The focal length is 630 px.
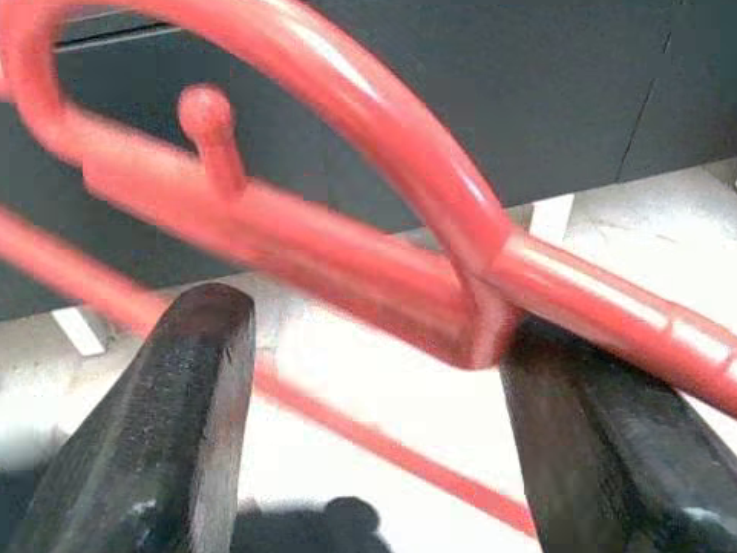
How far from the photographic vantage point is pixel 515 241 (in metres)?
0.068

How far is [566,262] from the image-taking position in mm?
68

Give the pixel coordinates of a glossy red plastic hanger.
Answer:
(343, 235)

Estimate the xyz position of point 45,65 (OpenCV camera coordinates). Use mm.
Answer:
(-44, -29, 81)

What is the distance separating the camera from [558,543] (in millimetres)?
78

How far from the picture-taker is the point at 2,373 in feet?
2.994

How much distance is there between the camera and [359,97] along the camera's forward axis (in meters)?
0.063

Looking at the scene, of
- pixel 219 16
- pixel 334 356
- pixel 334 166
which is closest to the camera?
pixel 219 16

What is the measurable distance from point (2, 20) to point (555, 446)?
0.292 feet

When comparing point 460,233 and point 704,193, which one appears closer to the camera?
point 460,233

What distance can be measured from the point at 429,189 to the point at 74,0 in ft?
0.153

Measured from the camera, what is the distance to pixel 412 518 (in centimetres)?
77.3

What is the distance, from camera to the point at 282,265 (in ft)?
0.289

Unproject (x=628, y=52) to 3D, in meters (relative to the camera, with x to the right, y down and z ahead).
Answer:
(0.266, -0.229, 0.643)

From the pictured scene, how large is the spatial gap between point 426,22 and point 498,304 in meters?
0.527

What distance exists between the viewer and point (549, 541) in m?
0.081

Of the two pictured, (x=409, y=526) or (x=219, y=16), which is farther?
(x=409, y=526)

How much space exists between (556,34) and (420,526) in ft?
1.900
